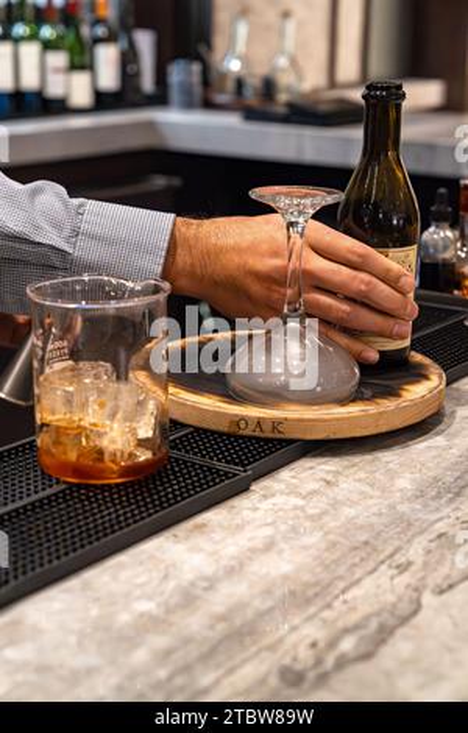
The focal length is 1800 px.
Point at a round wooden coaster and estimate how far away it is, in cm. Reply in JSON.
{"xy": [306, 421], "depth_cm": 129.4}
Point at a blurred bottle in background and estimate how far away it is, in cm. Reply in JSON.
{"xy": [439, 248], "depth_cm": 170.1}
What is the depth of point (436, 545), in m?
1.157
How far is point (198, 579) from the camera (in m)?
1.109
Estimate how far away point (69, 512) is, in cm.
117.0
